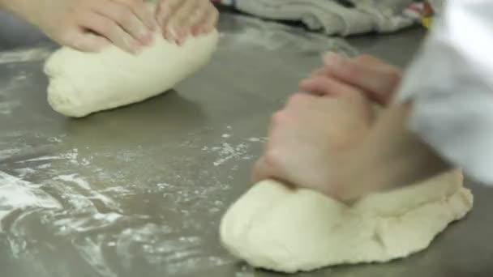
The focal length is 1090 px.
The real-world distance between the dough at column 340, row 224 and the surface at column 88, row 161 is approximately 1.2 feet.
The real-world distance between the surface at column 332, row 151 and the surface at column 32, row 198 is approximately 1.2 feet.
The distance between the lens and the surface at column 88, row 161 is 4.3 feet.
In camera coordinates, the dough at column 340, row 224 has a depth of 3.6 feet.
